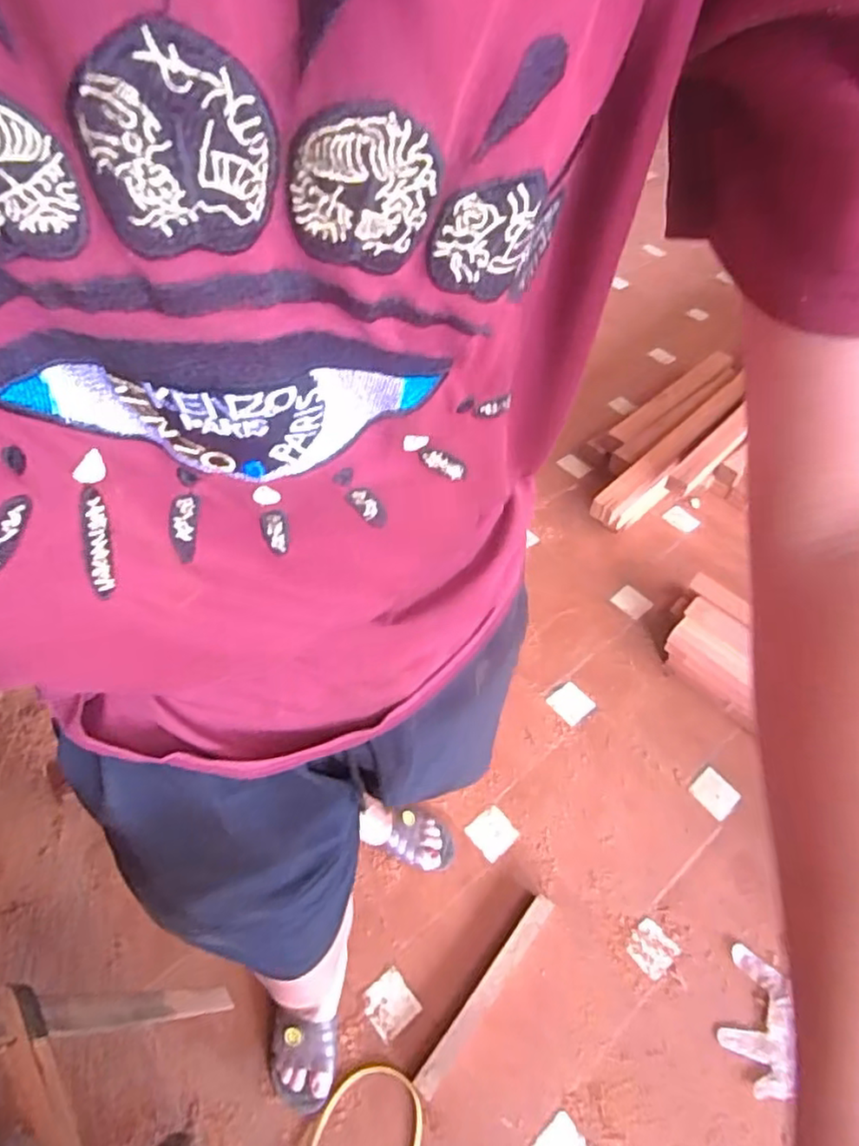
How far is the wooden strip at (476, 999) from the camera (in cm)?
102.2
